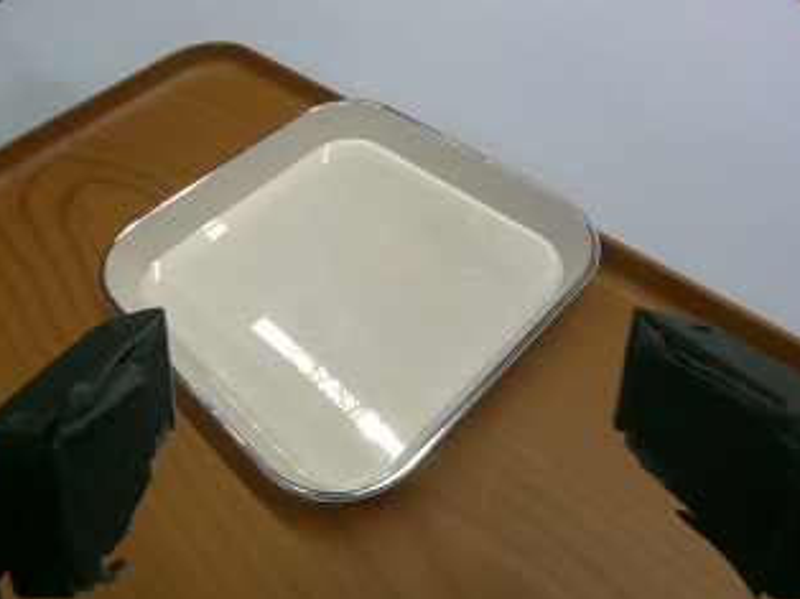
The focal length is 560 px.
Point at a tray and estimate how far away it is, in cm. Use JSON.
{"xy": [526, 523], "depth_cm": 16.4}
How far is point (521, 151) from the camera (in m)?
0.264
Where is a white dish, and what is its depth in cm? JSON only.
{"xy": [363, 266], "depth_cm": 22.7}
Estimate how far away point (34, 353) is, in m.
0.220
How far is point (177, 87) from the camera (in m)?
0.321
